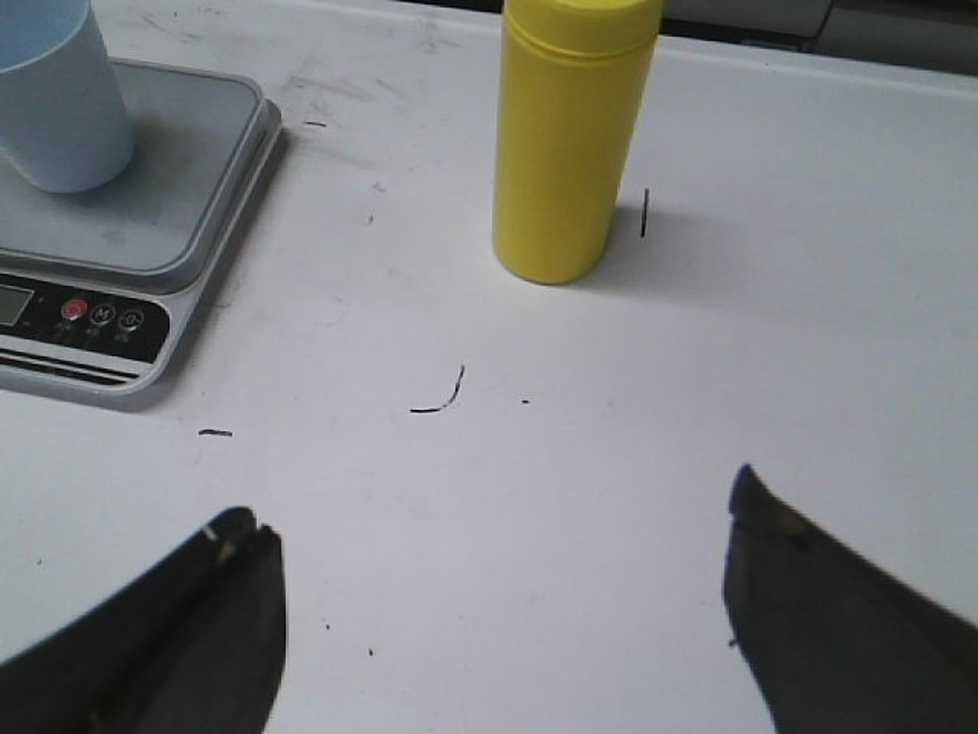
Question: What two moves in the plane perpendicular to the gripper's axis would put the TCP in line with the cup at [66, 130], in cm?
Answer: Move the gripper 19.5 centimetres left and 4.3 centimetres up.

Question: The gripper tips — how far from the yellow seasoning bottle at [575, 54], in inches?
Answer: 8.9 inches, roughly.

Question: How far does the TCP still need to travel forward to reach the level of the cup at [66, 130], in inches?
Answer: About 10.2 inches.

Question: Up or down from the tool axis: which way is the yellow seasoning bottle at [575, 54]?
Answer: It's up.

